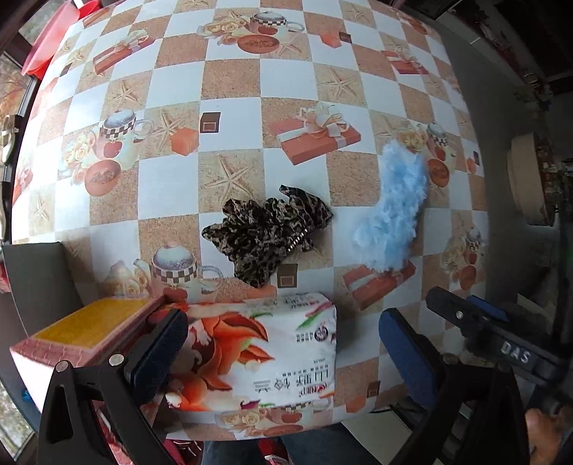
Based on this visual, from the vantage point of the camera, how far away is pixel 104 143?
17.8 cm

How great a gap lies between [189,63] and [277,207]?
207mm

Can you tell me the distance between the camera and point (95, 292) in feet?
0.579

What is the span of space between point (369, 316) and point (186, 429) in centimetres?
27.5

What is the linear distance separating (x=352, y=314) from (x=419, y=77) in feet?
1.230

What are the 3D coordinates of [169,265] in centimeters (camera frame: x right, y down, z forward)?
(-11.2, 3.0, 19.7)

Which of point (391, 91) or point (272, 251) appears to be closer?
point (272, 251)

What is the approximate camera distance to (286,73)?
0.716 ft

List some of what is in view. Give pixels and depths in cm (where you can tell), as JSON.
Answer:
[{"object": "scrunchie", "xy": [265, 236], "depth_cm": 19.2}, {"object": "box", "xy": [81, 334]}, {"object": "tablecloth", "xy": [274, 85], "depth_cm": 21.6}, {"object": "tissue pack", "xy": [267, 349], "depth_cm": 15.1}]

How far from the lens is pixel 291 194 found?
194 millimetres

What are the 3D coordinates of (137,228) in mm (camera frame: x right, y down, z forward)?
(-146, -6, 190)

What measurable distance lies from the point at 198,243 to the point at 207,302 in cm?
5.8

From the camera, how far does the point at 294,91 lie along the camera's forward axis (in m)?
0.220

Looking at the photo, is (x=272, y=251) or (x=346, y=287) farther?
(x=346, y=287)

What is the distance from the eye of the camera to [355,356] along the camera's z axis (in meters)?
0.234

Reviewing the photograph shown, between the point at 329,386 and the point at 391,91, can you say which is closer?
the point at 329,386

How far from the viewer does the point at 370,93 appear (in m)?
0.240

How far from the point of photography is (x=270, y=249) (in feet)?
0.592
